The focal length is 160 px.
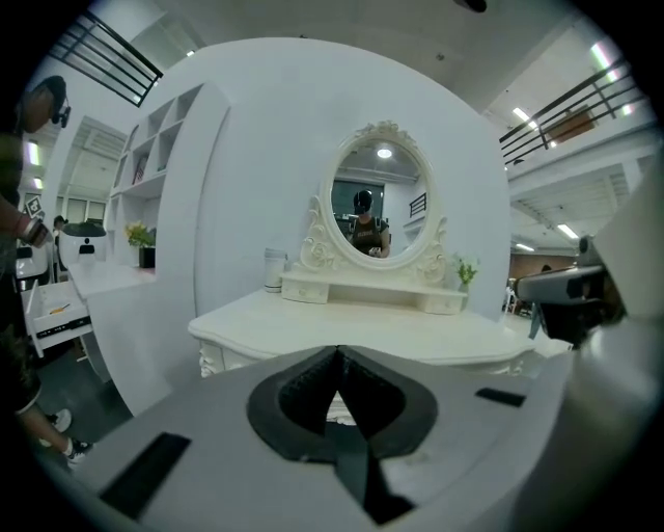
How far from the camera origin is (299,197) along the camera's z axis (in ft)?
2.225

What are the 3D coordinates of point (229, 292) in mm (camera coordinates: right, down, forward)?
(-549, 135, 733)

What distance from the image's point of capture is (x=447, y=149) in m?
0.621

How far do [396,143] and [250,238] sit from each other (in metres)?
0.849

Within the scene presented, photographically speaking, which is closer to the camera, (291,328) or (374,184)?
(291,328)

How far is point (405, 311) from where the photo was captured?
22.16 inches

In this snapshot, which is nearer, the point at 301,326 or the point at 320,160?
the point at 301,326

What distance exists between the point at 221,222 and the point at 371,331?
0.868 metres

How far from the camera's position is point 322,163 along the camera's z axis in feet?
2.166

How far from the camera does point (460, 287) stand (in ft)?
1.993

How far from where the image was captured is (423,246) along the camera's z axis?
0.630m

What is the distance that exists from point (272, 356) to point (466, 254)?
2.898ft

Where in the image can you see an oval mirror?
(379, 203)

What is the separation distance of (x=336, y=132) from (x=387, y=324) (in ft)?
2.909

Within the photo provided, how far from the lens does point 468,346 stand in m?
0.292

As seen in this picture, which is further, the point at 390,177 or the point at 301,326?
the point at 390,177

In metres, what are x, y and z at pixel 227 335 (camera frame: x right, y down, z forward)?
(-0.223, 0.144, 0.277)

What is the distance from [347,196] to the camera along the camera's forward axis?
0.666 metres
